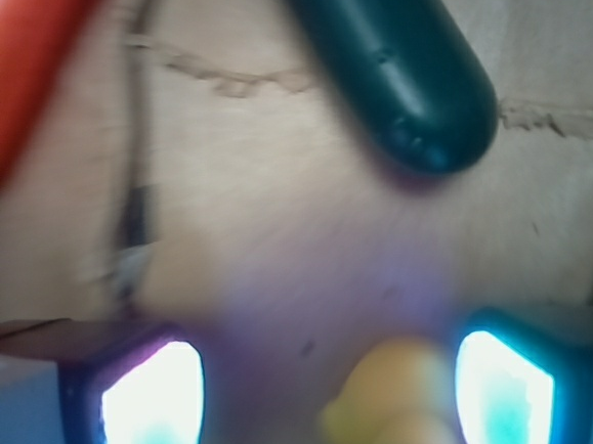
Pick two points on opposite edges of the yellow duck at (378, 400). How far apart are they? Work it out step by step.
Real size: about 2.6 cm
Edges: (333, 400), (454, 400)
Size in pixels = 454 - 333 = 121 px
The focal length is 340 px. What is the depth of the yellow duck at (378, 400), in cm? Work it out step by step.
Depth = focal length * real size / size in pixels = 340 * 2.6 / 121 = 7.3 cm
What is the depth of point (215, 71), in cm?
7.1
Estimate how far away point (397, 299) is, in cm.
7.1
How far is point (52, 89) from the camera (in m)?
0.074
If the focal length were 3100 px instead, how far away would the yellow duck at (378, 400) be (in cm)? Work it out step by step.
Depth = focal length * real size / size in pixels = 3100 * 2.6 / 121 = 66.6 cm
